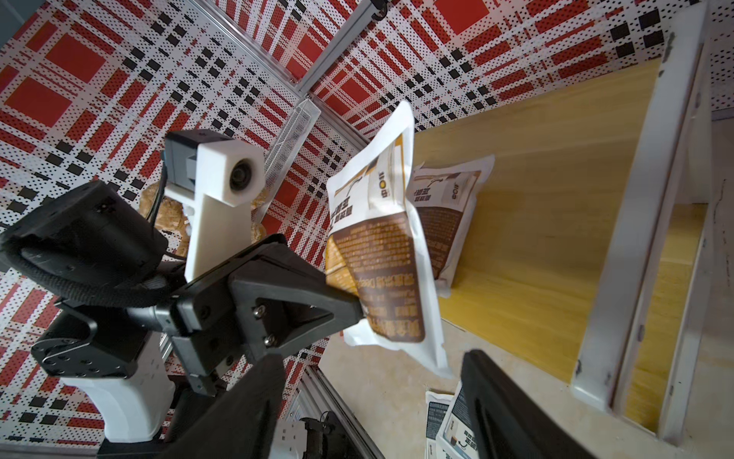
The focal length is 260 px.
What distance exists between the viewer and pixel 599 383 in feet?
0.33

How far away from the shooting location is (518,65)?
49.8cm

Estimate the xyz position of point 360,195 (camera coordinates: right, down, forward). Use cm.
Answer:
(-0.5, -1.6, 14.2)

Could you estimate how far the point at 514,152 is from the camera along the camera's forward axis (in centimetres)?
21.4

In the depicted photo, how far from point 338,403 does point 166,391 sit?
47.1 centimetres

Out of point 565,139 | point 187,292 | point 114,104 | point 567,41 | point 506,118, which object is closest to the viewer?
point 187,292

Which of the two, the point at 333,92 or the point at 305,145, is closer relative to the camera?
the point at 333,92

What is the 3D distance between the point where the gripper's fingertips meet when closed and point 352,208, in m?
0.08

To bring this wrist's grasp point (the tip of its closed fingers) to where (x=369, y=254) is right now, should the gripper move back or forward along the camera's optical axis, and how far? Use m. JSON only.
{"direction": "forward", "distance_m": 0.039}

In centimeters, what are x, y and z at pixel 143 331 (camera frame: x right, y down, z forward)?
(-20.2, 8.8, 23.0)

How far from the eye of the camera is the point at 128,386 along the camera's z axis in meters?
0.27

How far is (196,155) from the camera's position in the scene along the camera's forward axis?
145mm

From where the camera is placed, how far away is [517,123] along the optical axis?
226 millimetres

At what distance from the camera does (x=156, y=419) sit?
330 mm

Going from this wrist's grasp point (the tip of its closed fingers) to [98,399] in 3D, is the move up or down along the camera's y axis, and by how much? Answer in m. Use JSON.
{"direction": "down", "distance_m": 0.120}

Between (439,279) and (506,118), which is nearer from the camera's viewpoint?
(439,279)

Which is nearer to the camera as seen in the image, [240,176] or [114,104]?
[240,176]

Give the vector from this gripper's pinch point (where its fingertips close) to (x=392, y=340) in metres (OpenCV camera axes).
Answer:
(0.010, 0.001, 0.028)

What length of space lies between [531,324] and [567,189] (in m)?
0.09

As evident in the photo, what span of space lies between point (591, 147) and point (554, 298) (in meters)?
0.10

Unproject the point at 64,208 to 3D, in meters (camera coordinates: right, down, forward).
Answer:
(-0.183, -0.010, 0.154)

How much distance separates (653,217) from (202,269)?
23.9 centimetres

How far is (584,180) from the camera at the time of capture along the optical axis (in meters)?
0.16

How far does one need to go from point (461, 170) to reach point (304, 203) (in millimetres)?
715

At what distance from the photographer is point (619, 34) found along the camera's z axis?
0.39m

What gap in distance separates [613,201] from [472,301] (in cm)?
9.8

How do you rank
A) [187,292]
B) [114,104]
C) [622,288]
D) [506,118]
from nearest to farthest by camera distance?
1. [622,288]
2. [187,292]
3. [506,118]
4. [114,104]
